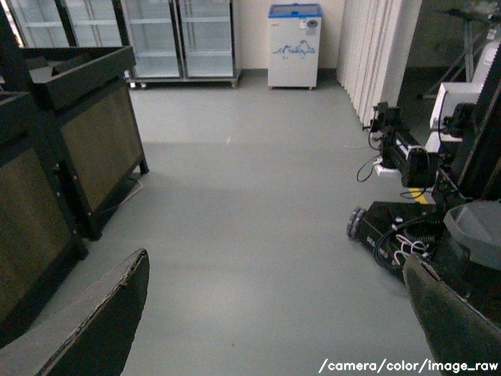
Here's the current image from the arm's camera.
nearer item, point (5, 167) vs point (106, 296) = Point (106, 296).
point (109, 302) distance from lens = 3.0 inches.
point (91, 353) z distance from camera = 2.8 inches.
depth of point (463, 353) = 3.0 inches.
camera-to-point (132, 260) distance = 3.5 inches.
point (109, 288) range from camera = 3.1 inches.
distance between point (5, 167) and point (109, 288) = 43.8 inches.
